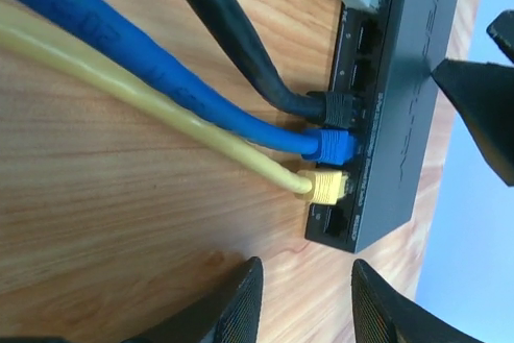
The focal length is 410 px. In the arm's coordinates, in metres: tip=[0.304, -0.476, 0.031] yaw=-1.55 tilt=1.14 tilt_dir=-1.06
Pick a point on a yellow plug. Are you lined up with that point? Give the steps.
Yellow plug: at (329, 182)
Where the gripper would land if lowered straight down: (261, 261)
Offset right in the image ≈ 0.019 m
Offset up in the image ≈ 0.029 m
Image right, in the arm's axes = (cos(yaw), sin(yaw)) = (cos(-1.55), sin(-1.55)) = (0.021, -1.000)
Image up, in the arm's axes = (-sin(yaw), cos(yaw)) = (1.000, 0.021)
Move = offset right × image right + offset up × image up = 0.019 × (0.021, -1.000) + 0.029 × (1.000, 0.021) = (0.029, -0.018) m
New position = tip + move = (0.304, -0.476) + (0.029, -0.018) = (0.333, -0.494) m
Length of the move = √(0.029² + (-0.018)²) = 0.034 m
Lined up (within 0.02 m)? 0.034 ≥ 0.02, so no
